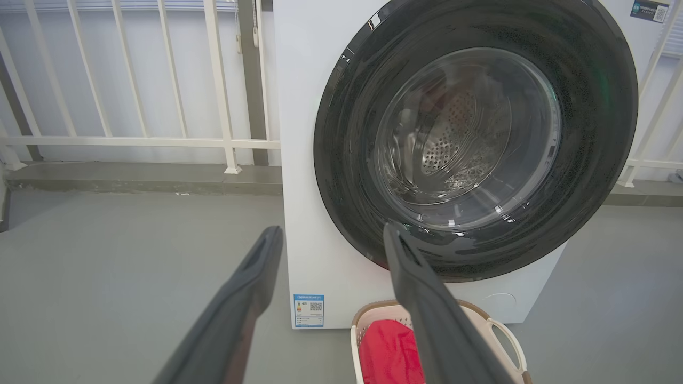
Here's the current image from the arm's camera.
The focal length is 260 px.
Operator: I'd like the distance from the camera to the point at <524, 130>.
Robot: around 43.3 cm
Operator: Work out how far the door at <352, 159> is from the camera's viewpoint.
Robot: around 40.7 cm
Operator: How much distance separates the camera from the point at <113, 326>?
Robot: around 54.4 cm
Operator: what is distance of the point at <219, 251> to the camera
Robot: around 77.3 cm
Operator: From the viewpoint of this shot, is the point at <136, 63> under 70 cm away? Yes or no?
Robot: no
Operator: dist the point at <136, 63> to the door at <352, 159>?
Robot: around 108.4 cm
